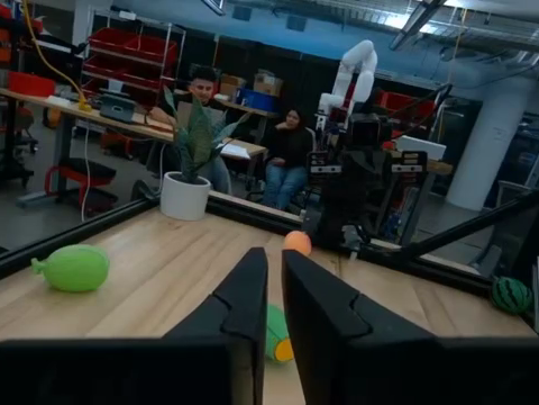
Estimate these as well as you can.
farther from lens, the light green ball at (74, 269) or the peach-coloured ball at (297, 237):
The peach-coloured ball.
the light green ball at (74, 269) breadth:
5.3 centimeters.
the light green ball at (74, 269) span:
8.2 centimeters.
